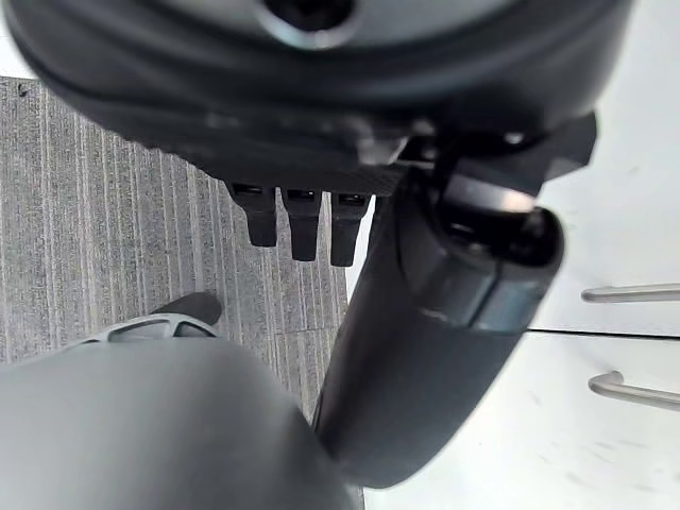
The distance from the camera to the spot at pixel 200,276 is 21.9 inches.
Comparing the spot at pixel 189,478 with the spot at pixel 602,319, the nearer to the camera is the spot at pixel 189,478.
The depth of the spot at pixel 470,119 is 2.0 inches.
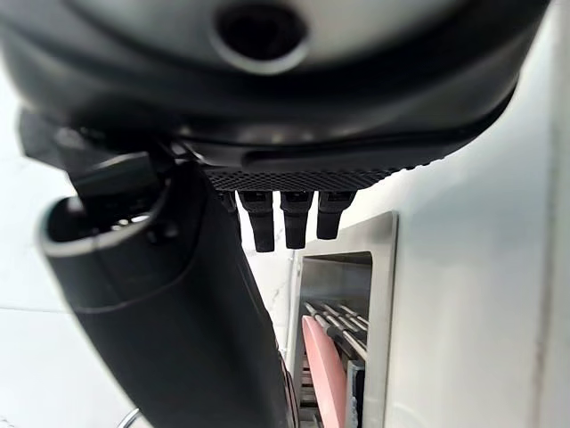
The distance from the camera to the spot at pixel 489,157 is 3.6 inches.
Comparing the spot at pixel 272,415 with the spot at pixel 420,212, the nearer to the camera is the spot at pixel 272,415.
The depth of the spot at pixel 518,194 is 3.2 inches.
